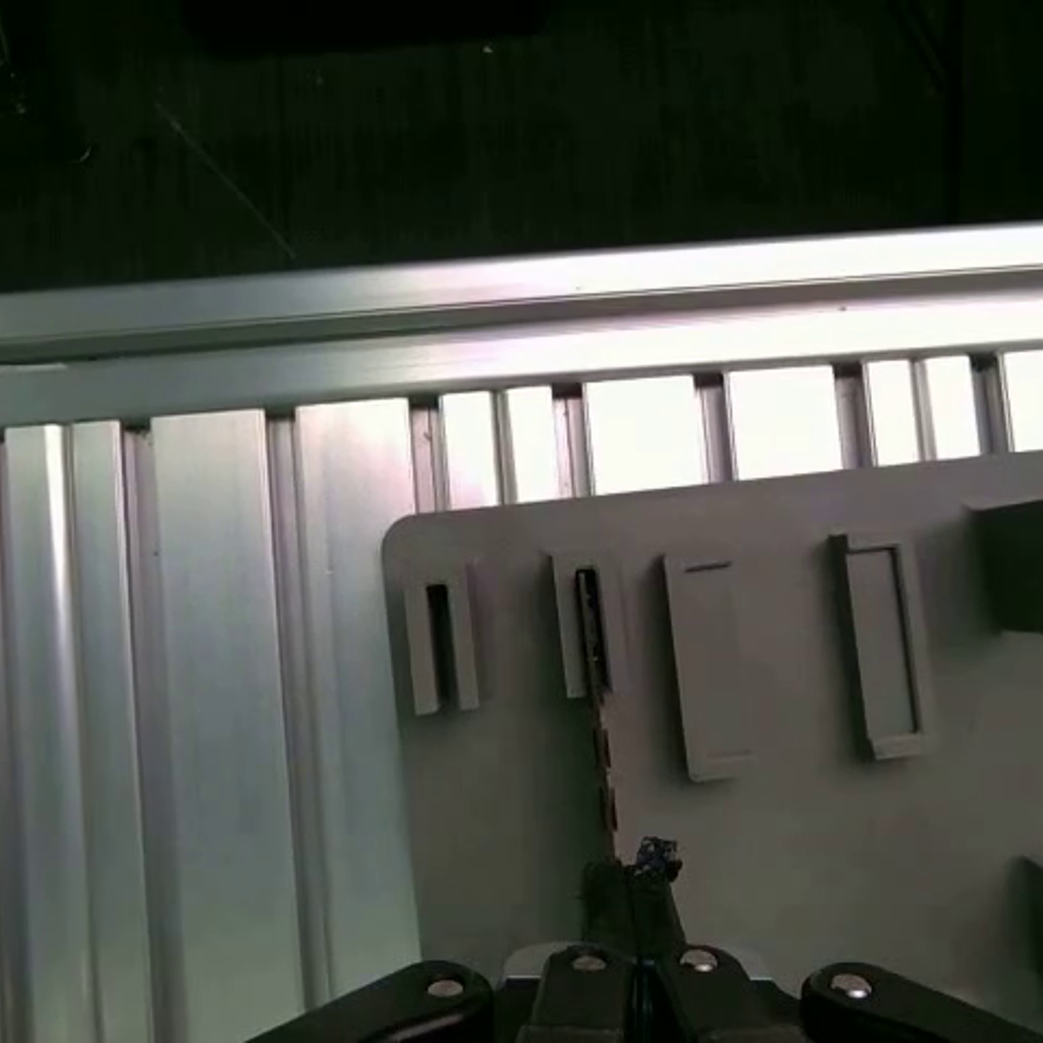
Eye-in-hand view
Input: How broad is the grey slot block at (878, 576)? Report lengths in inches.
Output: 0.8 inches
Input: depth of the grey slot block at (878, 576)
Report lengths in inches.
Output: 8.7 inches
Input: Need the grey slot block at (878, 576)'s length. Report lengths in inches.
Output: 2.2 inches
